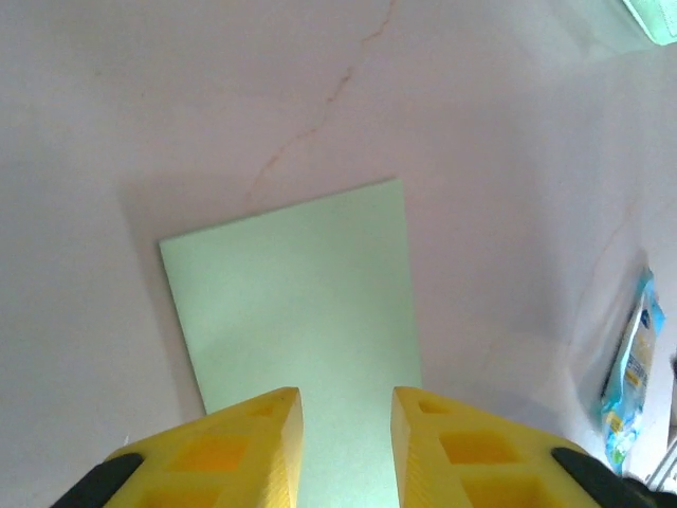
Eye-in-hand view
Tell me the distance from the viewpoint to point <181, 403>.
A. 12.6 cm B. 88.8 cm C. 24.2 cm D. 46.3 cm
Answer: A
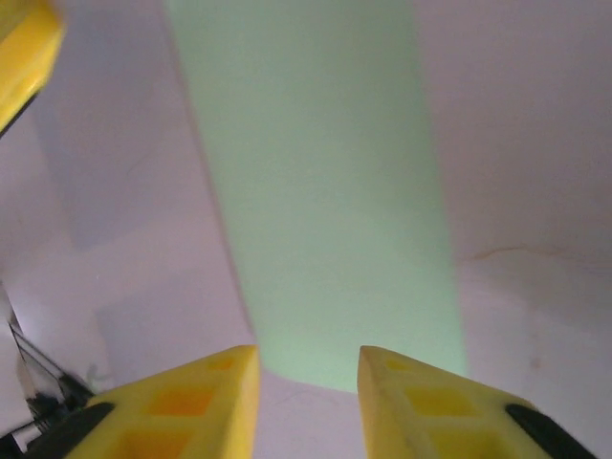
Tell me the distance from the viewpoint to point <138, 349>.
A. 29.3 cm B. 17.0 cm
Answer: A
